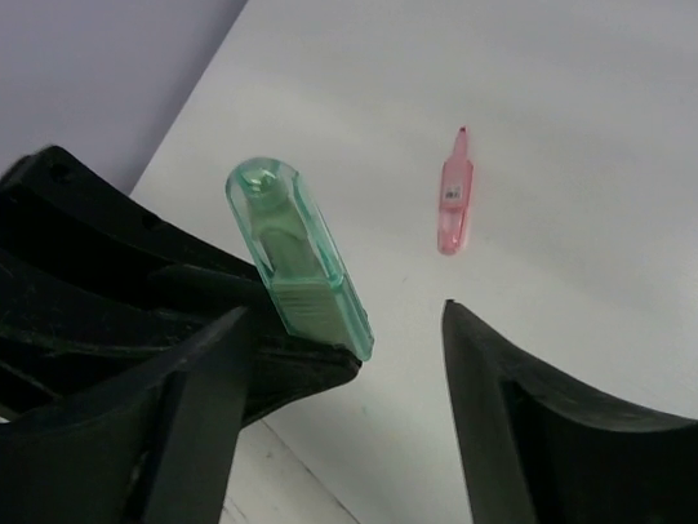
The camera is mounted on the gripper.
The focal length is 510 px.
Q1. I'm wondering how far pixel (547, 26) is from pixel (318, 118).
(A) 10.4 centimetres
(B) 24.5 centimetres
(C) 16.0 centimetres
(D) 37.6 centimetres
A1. (B)

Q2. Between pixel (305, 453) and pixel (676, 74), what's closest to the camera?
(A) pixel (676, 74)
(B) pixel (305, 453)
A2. (A)

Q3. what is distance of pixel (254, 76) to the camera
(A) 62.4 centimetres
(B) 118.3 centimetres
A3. (A)

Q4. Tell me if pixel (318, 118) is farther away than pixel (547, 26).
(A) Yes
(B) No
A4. (A)

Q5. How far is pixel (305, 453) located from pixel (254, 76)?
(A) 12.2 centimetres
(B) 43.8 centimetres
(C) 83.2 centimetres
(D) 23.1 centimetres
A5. (B)

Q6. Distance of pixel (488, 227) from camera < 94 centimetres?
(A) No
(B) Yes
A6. (B)

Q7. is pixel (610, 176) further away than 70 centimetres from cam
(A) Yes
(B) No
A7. (B)

